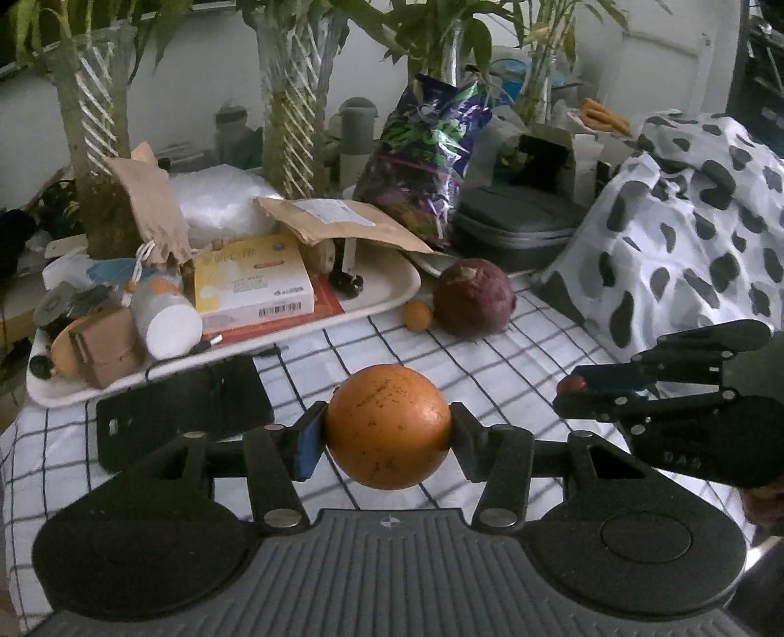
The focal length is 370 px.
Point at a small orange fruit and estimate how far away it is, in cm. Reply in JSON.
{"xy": [418, 316], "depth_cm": 34.1}
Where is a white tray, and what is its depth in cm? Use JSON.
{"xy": [387, 289], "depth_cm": 38.7}
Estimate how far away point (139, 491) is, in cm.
5.9
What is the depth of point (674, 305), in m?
0.34
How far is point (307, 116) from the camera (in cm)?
35.7
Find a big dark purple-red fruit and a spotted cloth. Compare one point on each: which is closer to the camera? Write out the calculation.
Big dark purple-red fruit: pixel (474, 297), depth ≈ 31.3 cm
Spotted cloth: pixel (686, 221), depth ≈ 37.9 cm
Comparison: 31.3 < 37.9
Closer to the camera: big dark purple-red fruit
